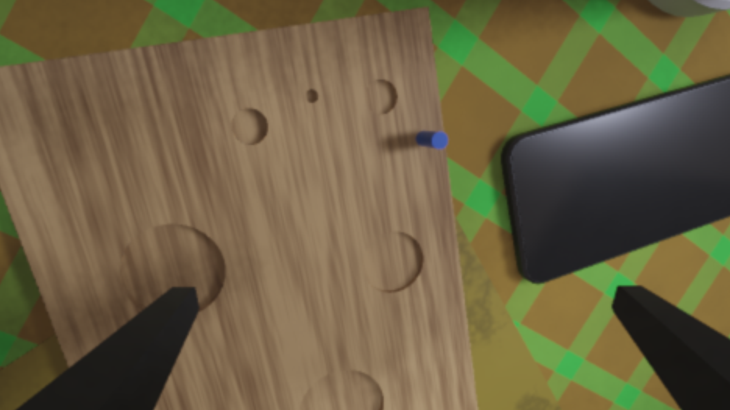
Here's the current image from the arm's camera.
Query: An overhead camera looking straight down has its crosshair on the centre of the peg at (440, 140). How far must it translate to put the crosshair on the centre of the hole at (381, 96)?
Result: About 2.6 centimeters.
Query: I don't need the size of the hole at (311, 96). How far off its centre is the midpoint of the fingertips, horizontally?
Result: About 5.3 centimeters.
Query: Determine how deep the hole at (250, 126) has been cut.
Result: About 0.4 centimeters.
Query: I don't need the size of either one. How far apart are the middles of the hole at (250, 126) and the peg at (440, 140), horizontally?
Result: About 7.2 centimeters.
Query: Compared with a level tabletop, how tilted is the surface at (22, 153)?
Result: About 0°.
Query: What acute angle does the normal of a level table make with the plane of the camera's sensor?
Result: About 72°.
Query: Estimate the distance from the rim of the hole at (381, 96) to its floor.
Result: About 0.3 centimeters.
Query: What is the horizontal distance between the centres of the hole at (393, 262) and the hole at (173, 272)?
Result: About 9.2 centimeters.
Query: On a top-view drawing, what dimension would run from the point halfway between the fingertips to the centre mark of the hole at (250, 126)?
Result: About 5.3 centimeters.
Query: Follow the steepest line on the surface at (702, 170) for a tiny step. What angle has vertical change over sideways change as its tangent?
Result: About 0°.
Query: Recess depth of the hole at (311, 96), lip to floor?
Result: About 0.3 centimeters.
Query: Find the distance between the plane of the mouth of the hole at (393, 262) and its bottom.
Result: About 0.3 centimeters.
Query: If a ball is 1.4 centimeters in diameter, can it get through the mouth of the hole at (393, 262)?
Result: Yes.
